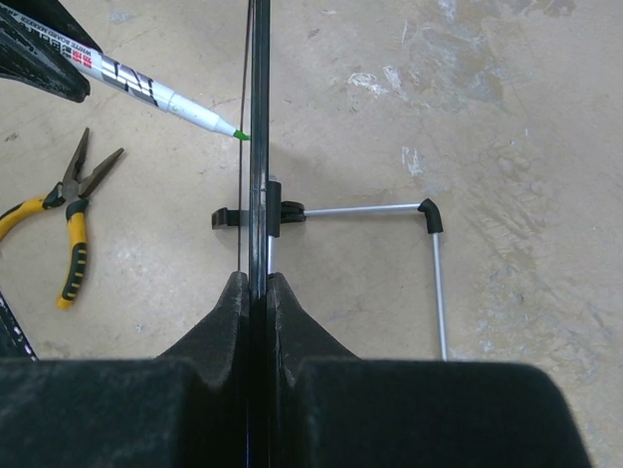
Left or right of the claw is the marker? left
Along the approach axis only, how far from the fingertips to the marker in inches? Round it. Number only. 3
